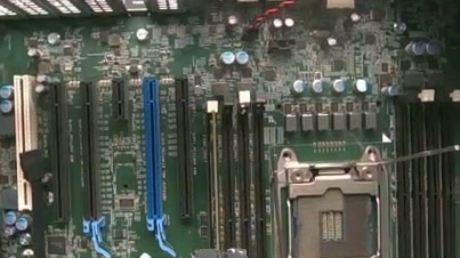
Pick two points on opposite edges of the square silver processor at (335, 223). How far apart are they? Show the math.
Real size ≈ 7.7 cm
Edges: (274, 225), (389, 223)
Size in pixels = √((389 − 274)² + (225 − 223)²) = 115 px
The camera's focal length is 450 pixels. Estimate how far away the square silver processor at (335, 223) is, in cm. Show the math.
Distance from the camera = focal length × real size / size in pixels = 450 × 7.7 / 115 = 30.1 cm
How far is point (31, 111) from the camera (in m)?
0.288
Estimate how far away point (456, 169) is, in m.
0.298
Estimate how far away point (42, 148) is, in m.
0.298
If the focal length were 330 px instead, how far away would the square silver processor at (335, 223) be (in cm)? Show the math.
Distance from the camera = focal length × real size / size in pixels = 330 × 7.7 / 115 = 22.1 cm
